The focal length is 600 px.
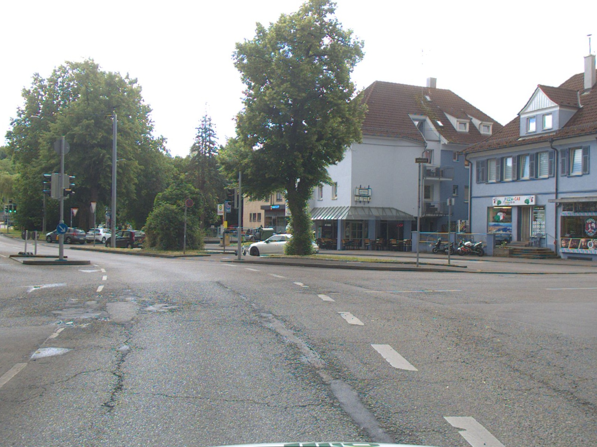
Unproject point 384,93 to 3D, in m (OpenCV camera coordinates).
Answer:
(7.69, -11.10, 53.85)

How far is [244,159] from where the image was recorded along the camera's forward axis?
3017 cm

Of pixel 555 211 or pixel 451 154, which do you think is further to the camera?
pixel 451 154

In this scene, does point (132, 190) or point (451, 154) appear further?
point (132, 190)

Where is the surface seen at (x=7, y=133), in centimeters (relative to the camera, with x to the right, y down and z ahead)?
(-3748, -1102, 7755)

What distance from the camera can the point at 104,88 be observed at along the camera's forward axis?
65.5 m

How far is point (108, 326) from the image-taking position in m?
9.42

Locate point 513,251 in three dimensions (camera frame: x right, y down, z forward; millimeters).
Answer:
(13624, 1730, 38145)

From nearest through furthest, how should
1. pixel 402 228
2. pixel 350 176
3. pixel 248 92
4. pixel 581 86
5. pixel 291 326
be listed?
1. pixel 291 326
2. pixel 248 92
3. pixel 581 86
4. pixel 350 176
5. pixel 402 228

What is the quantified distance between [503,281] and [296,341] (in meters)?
13.2

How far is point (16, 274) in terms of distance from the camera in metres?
18.9

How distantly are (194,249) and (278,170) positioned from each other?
30.0 feet

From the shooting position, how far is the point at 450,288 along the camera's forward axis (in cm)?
1622

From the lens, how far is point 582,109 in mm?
38849

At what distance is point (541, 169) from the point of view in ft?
130

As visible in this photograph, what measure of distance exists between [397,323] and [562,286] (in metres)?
10.3

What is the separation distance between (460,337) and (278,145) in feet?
73.9

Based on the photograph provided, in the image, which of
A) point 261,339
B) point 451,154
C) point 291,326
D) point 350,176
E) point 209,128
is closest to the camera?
point 261,339

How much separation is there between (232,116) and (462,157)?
3082cm

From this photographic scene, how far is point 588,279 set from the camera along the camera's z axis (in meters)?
21.0

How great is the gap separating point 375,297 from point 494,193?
32476 millimetres

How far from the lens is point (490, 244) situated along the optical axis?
3935 cm
